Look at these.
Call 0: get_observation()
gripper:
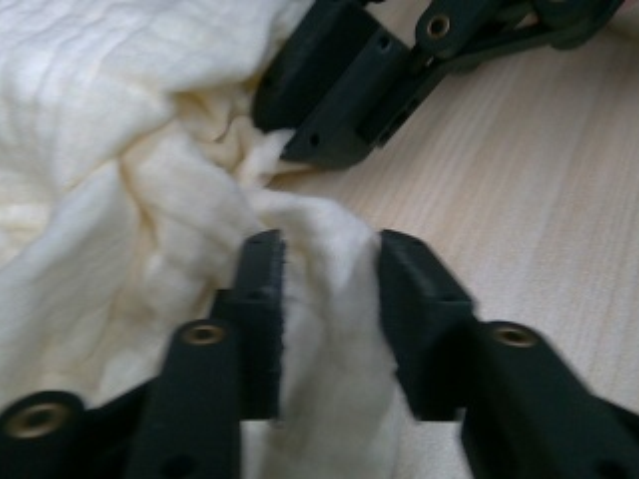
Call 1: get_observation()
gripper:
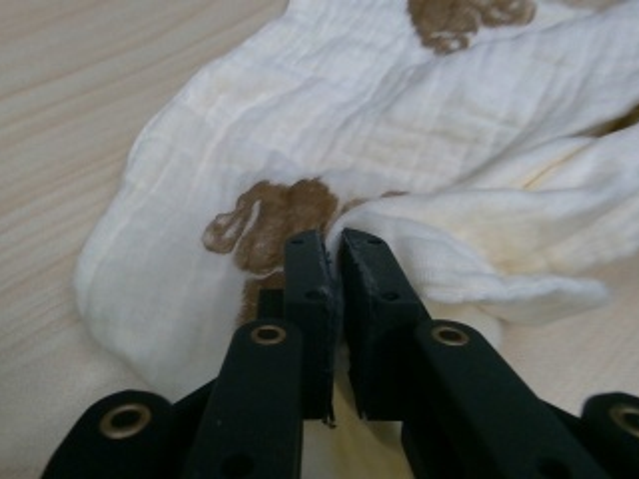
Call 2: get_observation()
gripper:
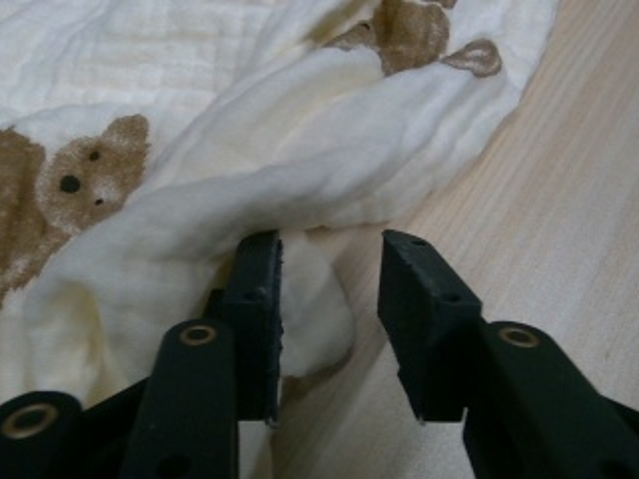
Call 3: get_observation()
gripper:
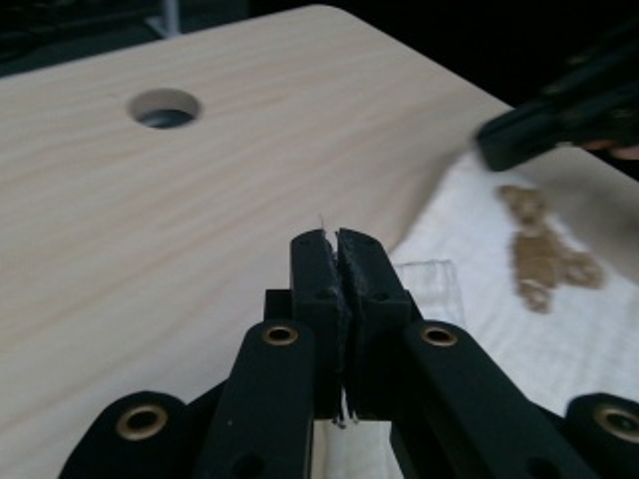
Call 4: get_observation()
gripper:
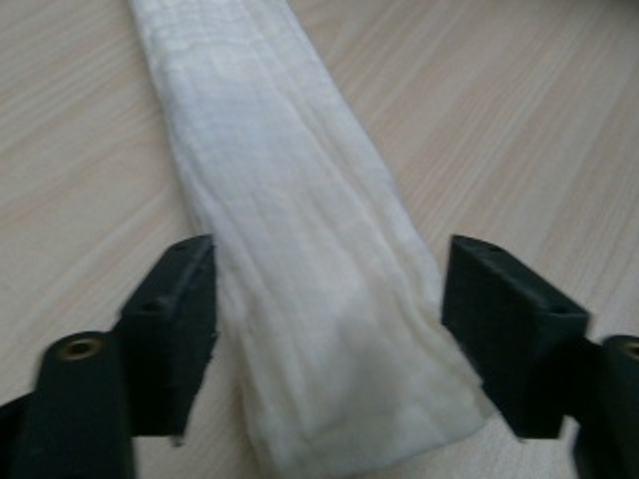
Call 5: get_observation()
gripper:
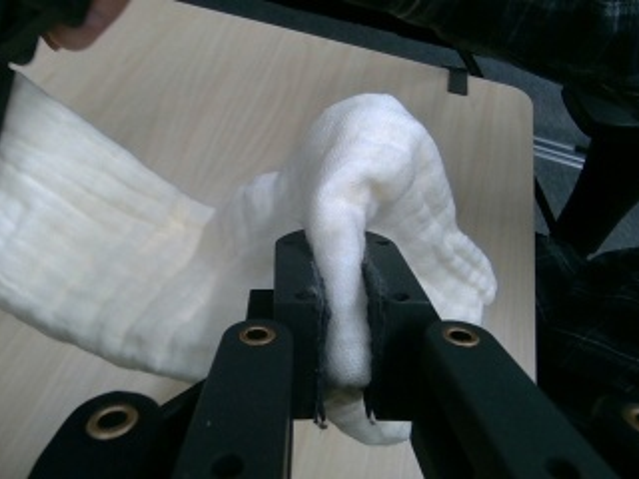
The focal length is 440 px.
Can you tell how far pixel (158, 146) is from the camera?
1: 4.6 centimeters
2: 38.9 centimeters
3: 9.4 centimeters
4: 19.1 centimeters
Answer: 2: 38.9 centimeters
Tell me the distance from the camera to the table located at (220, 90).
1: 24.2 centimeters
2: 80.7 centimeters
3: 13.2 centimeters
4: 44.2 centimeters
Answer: 4: 44.2 centimeters
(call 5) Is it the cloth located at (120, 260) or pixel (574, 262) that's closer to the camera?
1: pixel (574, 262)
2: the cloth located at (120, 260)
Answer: 2: the cloth located at (120, 260)
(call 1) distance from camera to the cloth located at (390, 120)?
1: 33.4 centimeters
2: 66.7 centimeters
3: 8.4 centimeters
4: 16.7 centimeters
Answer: 4: 16.7 centimeters
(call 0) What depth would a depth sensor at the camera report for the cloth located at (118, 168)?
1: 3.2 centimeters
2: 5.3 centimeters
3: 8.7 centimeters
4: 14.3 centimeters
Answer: 3: 8.7 centimeters
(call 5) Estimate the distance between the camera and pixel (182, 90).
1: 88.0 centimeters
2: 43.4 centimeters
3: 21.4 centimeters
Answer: 2: 43.4 centimeters
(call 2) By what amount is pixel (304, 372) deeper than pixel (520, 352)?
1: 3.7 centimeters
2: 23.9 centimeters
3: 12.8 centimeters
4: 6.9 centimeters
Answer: 1: 3.7 centimeters
